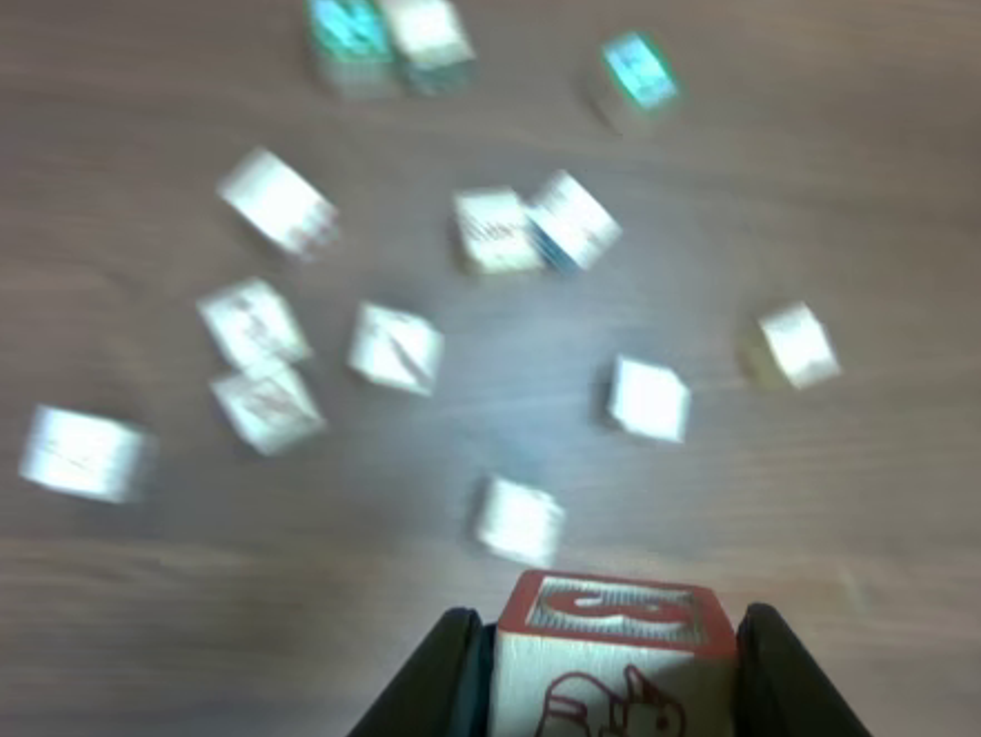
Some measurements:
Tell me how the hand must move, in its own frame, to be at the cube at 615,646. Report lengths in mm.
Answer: 4 millimetres to the right, 11 millimetres up, 10 millimetres back.
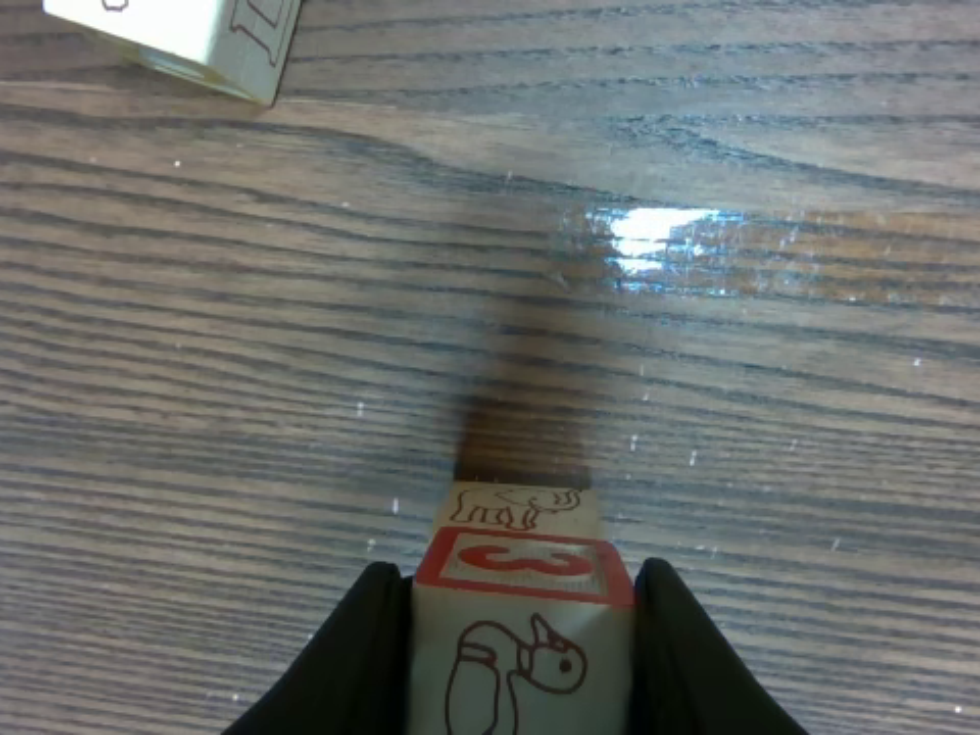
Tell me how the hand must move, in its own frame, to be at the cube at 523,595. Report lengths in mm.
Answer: 4 millimetres to the right, 11 millimetres up, 10 millimetres back.
